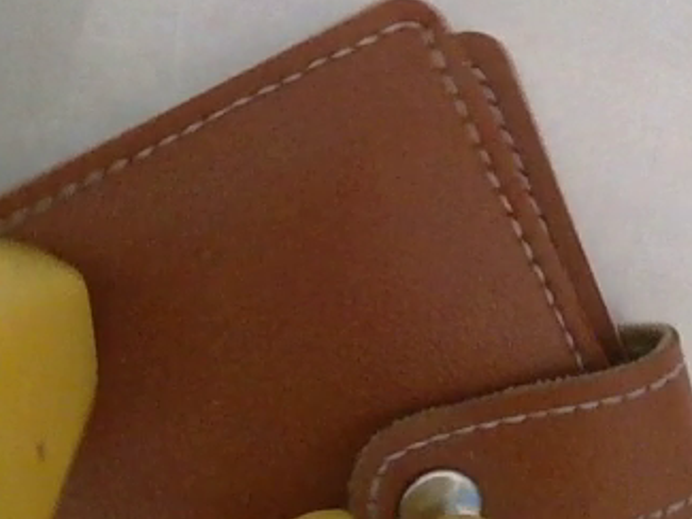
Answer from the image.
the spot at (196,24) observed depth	10.3 centimetres
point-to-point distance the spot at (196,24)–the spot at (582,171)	5.2 centimetres
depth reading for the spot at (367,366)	9.8 centimetres
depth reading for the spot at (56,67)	10.2 centimetres
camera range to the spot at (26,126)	10.3 centimetres
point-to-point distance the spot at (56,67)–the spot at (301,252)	3.8 centimetres
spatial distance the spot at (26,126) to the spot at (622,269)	7.7 centimetres
